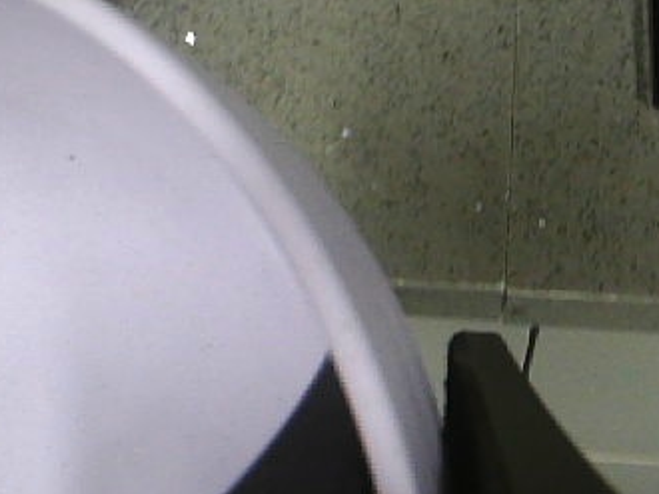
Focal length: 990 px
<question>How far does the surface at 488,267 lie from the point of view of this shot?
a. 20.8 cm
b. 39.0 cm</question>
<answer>b.</answer>
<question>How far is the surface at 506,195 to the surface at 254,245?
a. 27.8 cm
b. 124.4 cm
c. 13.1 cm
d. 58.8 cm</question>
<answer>a.</answer>
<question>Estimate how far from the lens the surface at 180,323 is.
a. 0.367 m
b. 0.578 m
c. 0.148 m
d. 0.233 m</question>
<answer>c.</answer>
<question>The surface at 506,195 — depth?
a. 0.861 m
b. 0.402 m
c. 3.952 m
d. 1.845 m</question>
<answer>b.</answer>
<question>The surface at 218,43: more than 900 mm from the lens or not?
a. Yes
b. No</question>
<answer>b.</answer>
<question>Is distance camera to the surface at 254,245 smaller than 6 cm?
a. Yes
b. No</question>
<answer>b.</answer>
